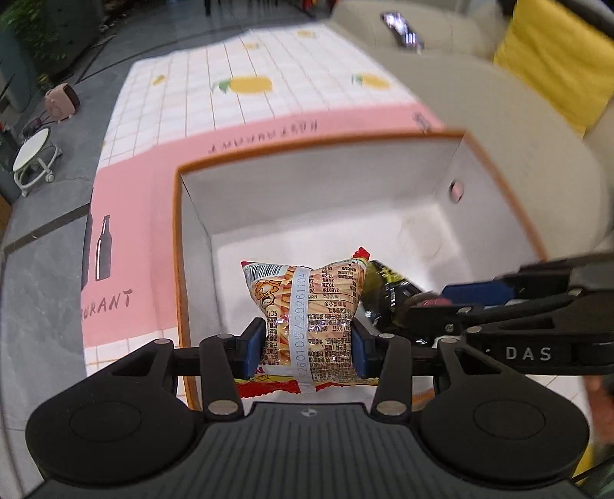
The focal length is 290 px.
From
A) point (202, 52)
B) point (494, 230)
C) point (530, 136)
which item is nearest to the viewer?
point (494, 230)

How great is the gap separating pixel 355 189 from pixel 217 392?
271 millimetres

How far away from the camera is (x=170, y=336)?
256 millimetres

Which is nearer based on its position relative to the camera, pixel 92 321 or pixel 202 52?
pixel 92 321

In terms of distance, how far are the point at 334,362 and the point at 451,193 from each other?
0.27 metres

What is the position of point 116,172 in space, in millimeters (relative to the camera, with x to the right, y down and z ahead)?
(-300, -132, 360)

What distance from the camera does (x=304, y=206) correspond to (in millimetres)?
308

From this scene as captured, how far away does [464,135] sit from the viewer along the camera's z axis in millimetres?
254

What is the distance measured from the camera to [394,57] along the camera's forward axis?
577 millimetres

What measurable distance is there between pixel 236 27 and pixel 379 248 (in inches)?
92.20

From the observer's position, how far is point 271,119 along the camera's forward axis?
413 millimetres

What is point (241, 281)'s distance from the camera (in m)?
0.29

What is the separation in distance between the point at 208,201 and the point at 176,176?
55 mm

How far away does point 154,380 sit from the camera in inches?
2.65

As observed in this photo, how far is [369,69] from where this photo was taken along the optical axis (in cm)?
51.8

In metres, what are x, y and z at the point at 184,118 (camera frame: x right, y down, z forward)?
(-0.212, -0.237, 0.417)

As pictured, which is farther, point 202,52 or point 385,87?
point 202,52

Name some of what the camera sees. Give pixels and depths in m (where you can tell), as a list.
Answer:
- beige sofa (479, 96): 0.513 m
- small white stool (34, 157)
- puffed orange-and-red snack bag (307, 307): 0.142 m
- phone (403, 28): 0.611 m
- yellow cushion (556, 65)
- dark packet (388, 286): 0.201 m
